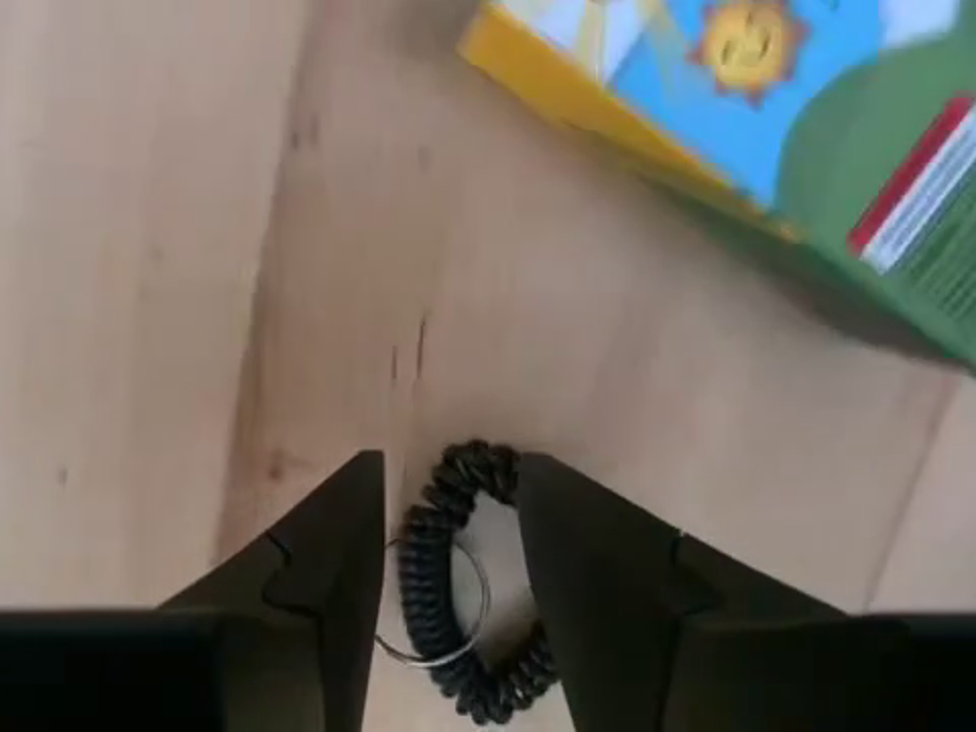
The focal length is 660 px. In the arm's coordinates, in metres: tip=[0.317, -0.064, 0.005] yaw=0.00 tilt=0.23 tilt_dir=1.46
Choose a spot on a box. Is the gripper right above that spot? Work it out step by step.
Box: pixel (830, 118)
Going straight down, the gripper lands at: (448, 466)
Gap right in the picture: about 0.049 m
Gap up in the picture: about 0.055 m
Picture right, in the arm's axes = (cos(yaw), sin(yaw)) = (cos(0.00), sin(0.00)) = (1.000, 0.000)
Picture up, in the arm's axes = (-sin(yaw), cos(yaw)) = (0.000, 1.000)
Move = gap right * picture right + gap up * picture up = 0.049 * (1.000, 0.000) + 0.055 * (0.000, 1.000) = (0.049, 0.055) m
Goal = tip + move = (0.317, -0.064) + (0.049, 0.055) = (0.366, -0.009) m
Distance to move = sqrt(0.049^2 + 0.055^2) = 0.074 m
Lined up (within 0.02 m)? 0.074 >= 0.02, so no
